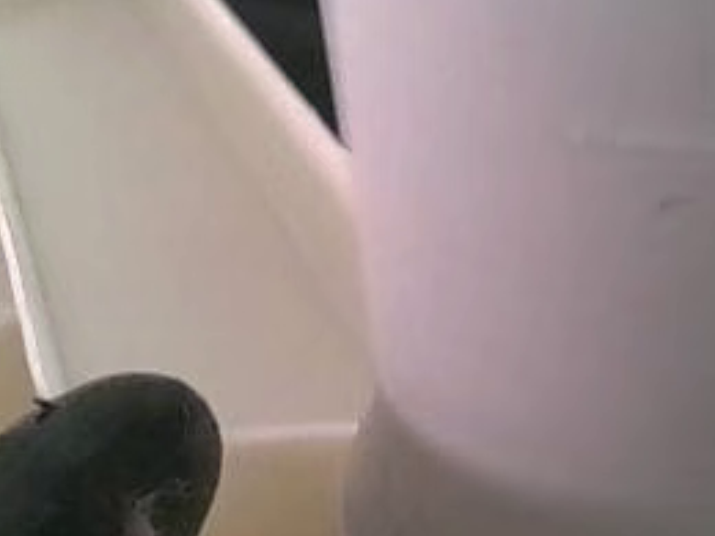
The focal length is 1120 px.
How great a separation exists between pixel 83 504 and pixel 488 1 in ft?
0.140

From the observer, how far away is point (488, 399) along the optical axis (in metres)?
0.067

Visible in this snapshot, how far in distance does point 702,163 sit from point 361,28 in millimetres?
20

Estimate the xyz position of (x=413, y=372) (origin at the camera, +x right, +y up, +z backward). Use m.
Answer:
(0.004, -0.007, -0.072)

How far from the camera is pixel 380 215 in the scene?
0.068m

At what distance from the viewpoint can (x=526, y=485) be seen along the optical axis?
2.68 inches

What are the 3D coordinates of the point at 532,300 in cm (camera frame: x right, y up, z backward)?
(1.0, -0.2, -6.2)

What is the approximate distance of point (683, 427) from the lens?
0.063 m

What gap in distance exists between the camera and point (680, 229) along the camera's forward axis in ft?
0.191

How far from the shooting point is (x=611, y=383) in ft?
0.206

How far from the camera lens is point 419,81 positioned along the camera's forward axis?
0.200 ft

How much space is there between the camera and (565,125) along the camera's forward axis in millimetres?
57

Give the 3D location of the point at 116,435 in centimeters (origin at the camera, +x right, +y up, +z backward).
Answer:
(-1.7, -1.2, -8.2)

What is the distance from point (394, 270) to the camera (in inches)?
2.72
